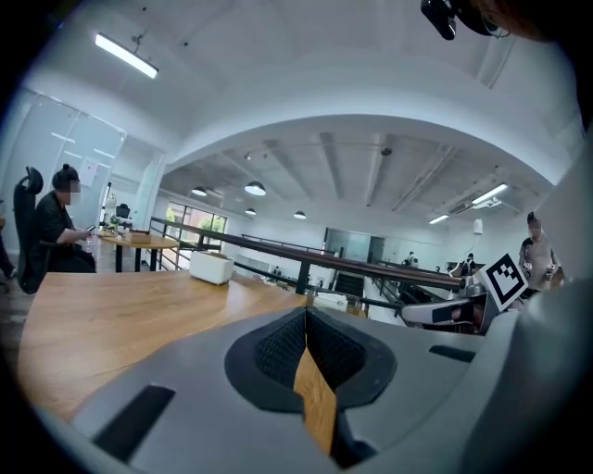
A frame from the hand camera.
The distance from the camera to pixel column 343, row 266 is 85 cm.
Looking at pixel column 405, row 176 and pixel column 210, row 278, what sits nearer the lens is pixel column 210, row 278.
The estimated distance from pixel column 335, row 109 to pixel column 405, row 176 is 382 cm.
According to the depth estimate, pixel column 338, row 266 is 86 cm from the camera.
